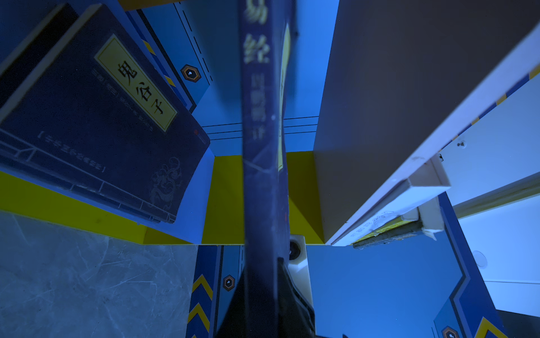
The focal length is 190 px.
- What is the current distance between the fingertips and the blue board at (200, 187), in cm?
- 33.7 cm
